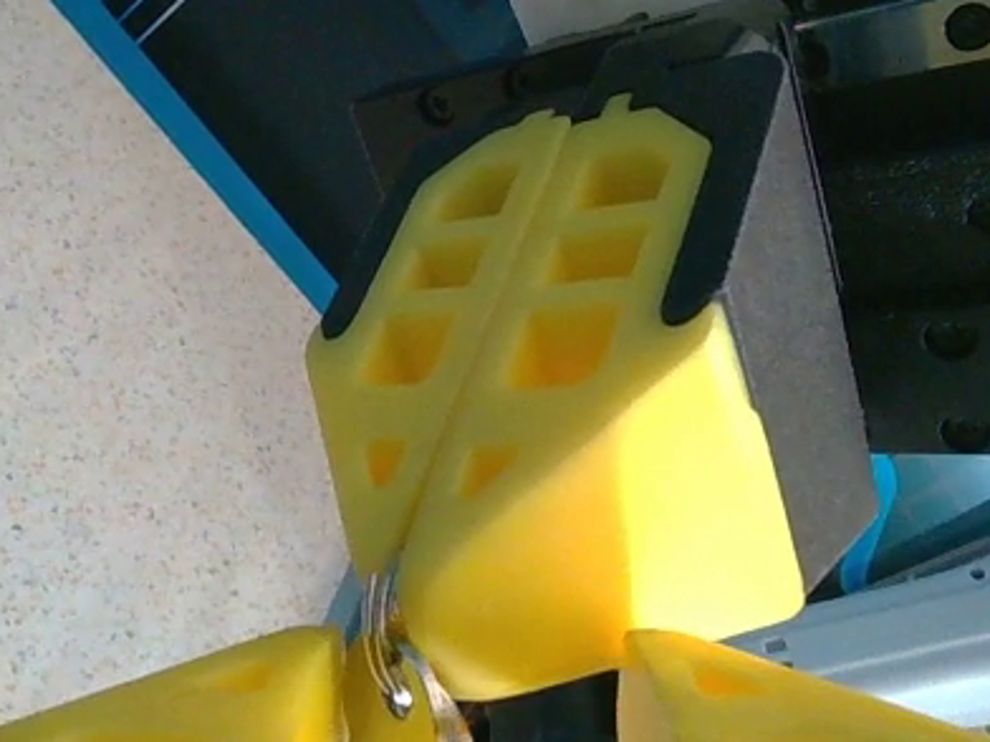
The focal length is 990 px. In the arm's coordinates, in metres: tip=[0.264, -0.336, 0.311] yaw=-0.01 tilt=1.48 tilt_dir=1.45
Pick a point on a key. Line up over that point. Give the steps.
Key: at (390, 735)
Where the gripper would land: (482, 677)
Offset right in the image ≈ -0.006 m
Offset up in the image ≈ -0.007 m
Image right, in the arm's axes = (cos(yaw), sin(yaw)) = (cos(-0.01), sin(-0.01)) = (1.000, -0.010)
Image up, in the arm's axes = (-sin(yaw), cos(yaw)) = (0.010, 1.000)
Move = offset right · image right + offset up · image up = -0.006 · (1.000, -0.010) + (-0.007) · (0.010, 1.000) = (-0.006, -0.007) m
New position = tip + move = (0.264, -0.336) + (-0.006, -0.007) = (0.258, -0.343) m
Length of the move = √((-0.006)² + (-0.007)²) = 0.009 m
Lined up before the move (within 0.02 m)? 0.009 < 0.02, so yes
